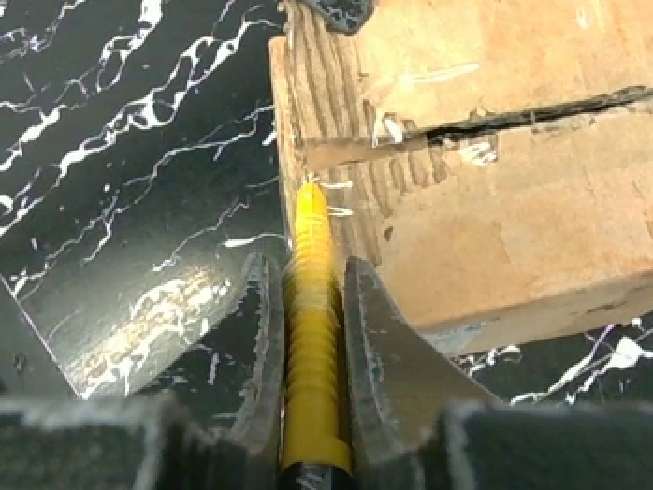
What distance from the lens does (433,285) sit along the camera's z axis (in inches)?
8.24

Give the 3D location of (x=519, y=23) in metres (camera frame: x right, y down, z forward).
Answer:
(0.062, -0.071, 0.229)

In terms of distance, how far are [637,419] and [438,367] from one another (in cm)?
5.7

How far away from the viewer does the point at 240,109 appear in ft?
1.519

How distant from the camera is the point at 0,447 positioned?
0.111ft

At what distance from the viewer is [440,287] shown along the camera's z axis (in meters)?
0.209

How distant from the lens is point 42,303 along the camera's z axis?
43.7 centimetres

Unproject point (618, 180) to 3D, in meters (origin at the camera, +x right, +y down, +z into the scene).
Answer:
(0.086, -0.019, 0.214)

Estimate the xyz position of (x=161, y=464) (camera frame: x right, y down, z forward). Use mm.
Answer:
(-9, 12, 42)

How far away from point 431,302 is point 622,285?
58mm

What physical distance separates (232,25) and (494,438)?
0.476m

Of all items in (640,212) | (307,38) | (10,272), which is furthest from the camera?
(10,272)

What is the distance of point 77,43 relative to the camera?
0.482 metres

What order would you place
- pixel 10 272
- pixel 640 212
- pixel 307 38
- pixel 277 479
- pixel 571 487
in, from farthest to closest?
pixel 10 272 → pixel 307 38 → pixel 640 212 → pixel 277 479 → pixel 571 487

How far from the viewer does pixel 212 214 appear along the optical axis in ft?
1.465

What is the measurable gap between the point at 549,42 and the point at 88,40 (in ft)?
1.151

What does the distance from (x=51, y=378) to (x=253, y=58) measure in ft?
0.759

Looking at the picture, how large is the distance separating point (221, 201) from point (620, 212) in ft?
0.921

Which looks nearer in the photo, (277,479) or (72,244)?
(277,479)

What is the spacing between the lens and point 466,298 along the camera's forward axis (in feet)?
0.682

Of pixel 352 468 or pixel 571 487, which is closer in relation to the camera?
pixel 571 487

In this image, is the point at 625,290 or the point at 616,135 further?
the point at 625,290

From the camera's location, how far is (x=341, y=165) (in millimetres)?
219
